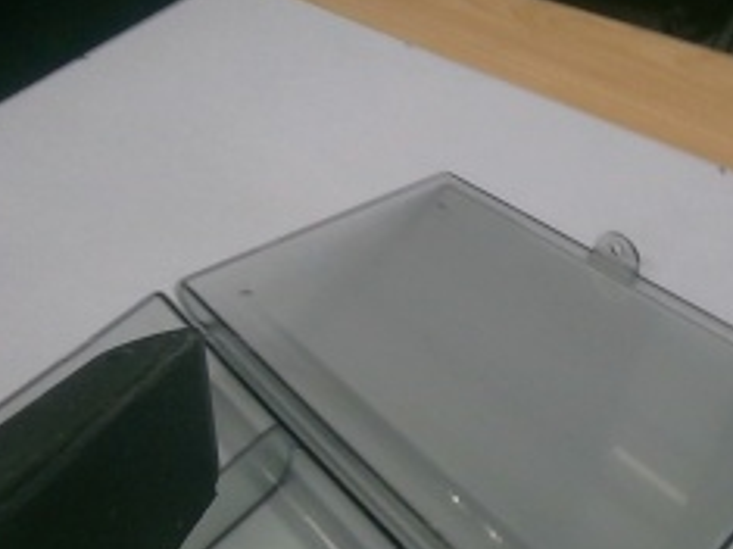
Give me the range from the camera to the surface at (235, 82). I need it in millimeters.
417 millimeters.
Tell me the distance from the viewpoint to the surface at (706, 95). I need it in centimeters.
32.4 centimeters.
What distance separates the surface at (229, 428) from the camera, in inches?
9.7 inches.
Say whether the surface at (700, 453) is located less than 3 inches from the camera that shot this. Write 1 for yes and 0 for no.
0
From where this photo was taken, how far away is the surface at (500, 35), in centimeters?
41.0 centimeters.
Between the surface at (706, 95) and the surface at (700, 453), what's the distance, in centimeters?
21.0 centimeters.
